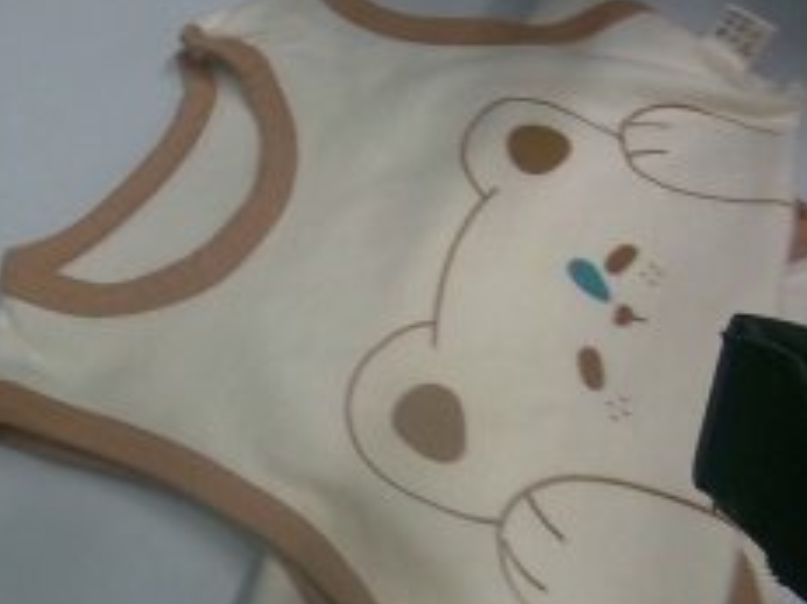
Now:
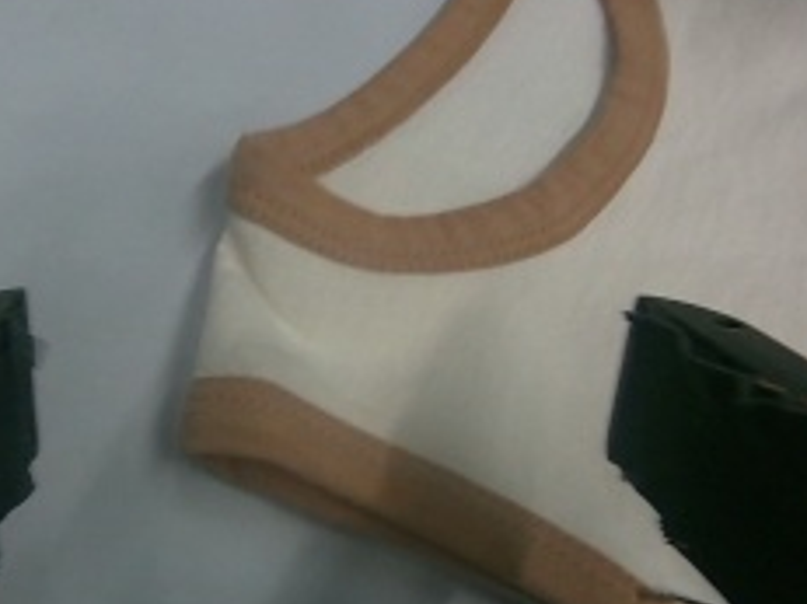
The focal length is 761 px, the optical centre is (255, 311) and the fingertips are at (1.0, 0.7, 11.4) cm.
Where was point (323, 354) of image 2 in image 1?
[55, 366]
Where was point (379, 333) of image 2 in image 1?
[89, 351]
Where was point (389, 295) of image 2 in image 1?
[99, 329]
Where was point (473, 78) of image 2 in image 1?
[167, 194]
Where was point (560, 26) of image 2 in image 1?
[230, 151]
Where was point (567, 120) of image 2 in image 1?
[228, 210]
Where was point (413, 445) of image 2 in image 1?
[103, 410]
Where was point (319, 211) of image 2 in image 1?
[59, 287]
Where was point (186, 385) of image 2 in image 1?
out of view
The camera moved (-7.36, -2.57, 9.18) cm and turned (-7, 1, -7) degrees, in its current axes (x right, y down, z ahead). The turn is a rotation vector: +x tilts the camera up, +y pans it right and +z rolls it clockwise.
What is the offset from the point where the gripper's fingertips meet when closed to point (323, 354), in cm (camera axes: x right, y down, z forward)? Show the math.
Same point in image 1: (55, 366)
Lens distortion: small
Corrected for the turn = (55, 366) rotated by (7, -1, 7) degrees = (41, 247)
Shift in x = 41 - 323 = -282 px
Pixels from centre = 41 - 255 = -214 px
Depth = (focal length · move right - pixels from centre · move ahead) / shift = (761 · (-7.36) - (-214) · 9.18) / (-282) = (-5600.96 - (-1964.52)) / (-282) = -3636.44 / (-282) = 12.9 cm
Right of the camera = (x - centre x) · depth / focal length = (323 - 255) · 12.9 / 761 = 1.2 cm
Down from the camera = (y - centre y) · depth / focal length = (354 - 311) · 12.9 / 761 = 0.7 cm
From the fingertips = (right, down, depth) - fingertips = (1.2, 0.7, 12.9) - (1.0, 0.7, 11.4) = (0.2, 0.0, 1.5) cm
Between the fingers? maybe
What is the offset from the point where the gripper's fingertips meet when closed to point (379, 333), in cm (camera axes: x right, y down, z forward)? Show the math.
Same point in image 1: (89, 351)
Lens distortion: small
Corrected for the turn = (89, 351) rotated by (7, -1, 7) degrees = (77, 237)
Shift in x = 77 - 379 = -302 px
Pixels from centre = 77 - 255 = -178 px
Depth = (focal length · move right - pixels from centre · move ahead) / shift = (761 · (-7.36) - (-178) · 9.18) / (-302) = (-5600.96 - (-1634.04)) / (-302) = -3966.92 / (-302) = 13.1 cm
Right of the camera = (x - centre x) · depth / focal length = (379 - 255) · 13.1 / 761 = 2.1 cm
Down from the camera = (y - centre y) · depth / focal length = (333 - 311) · 13.1 / 761 = 0.4 cm
From the fingertips = (right, down, depth) - fingertips = (2.1, 0.4, 13.1) - (1.0, 0.7, 11.4) = (1.1, -0.3, 1.7) cm
Between the fingers? no
